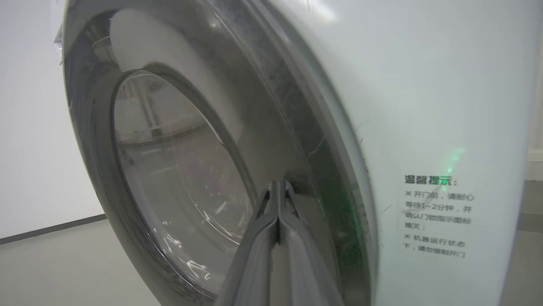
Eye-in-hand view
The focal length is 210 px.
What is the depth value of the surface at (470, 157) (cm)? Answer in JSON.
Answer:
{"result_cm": 9.7}
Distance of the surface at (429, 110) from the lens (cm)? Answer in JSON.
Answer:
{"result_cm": 10.1}
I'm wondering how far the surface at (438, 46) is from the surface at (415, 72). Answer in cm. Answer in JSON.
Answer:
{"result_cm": 1.3}
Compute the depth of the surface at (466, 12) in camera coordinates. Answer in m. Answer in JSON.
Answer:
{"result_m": 0.081}
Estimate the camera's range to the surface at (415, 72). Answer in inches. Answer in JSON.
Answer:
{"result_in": 4.0}
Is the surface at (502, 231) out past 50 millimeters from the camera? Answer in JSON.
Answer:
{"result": true}
